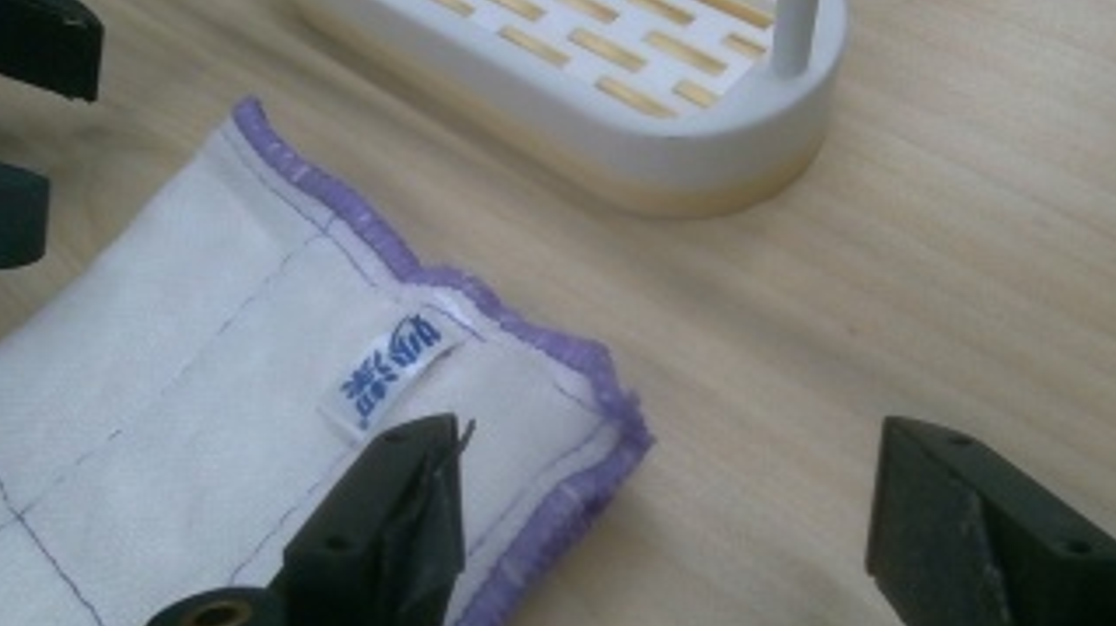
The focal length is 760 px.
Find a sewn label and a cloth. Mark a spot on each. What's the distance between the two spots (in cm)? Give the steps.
Sewn label: pixel (425, 337), depth ≈ 14.0 cm
Cloth: pixel (99, 484), depth ≈ 15.5 cm
Difference across the image ≈ 7.6 cm
Depth difference = 15.5 − 14.0 = 1.5 cm
Distance = √(difference across the image² + depth difference²) = √(7.6² + 1.5²) = 7.7 cm
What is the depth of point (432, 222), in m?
0.18
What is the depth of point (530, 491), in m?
0.13
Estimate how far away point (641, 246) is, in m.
0.17
